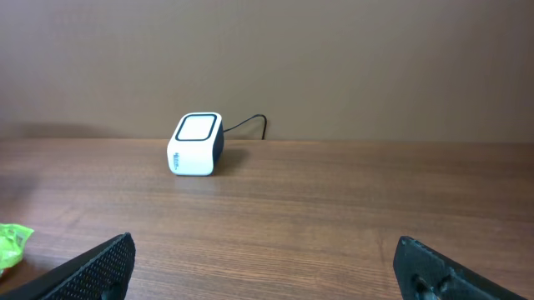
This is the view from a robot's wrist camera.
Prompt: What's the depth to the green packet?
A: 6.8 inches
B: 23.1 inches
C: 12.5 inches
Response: C: 12.5 inches

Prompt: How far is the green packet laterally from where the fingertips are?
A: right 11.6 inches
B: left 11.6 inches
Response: B: left 11.6 inches

